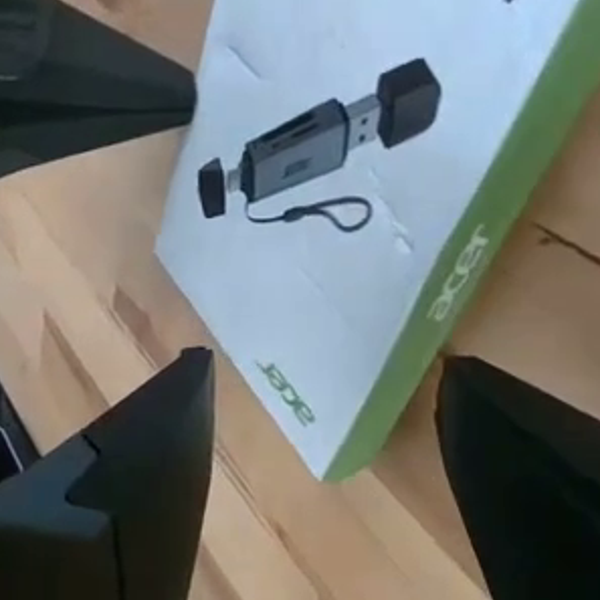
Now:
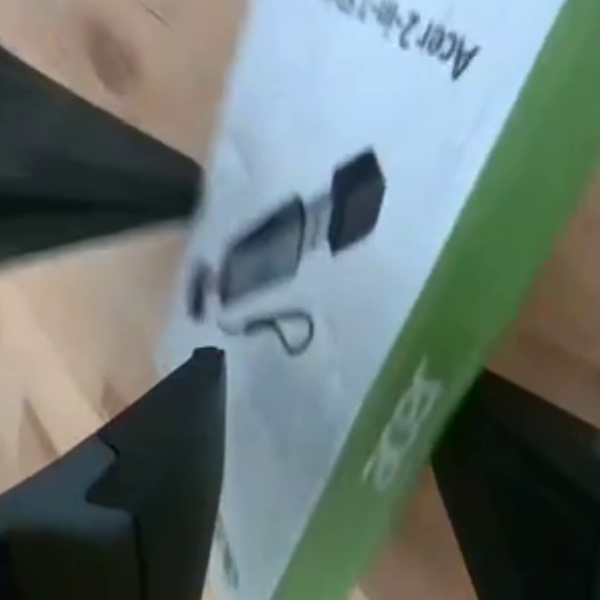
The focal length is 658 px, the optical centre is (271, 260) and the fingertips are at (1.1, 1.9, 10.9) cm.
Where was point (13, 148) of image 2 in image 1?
[19, 56]
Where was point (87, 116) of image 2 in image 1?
[87, 27]
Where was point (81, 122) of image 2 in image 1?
[82, 32]
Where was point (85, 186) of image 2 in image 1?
[93, 94]
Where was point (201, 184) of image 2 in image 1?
[195, 89]
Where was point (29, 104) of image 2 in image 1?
[29, 14]
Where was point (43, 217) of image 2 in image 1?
[55, 124]
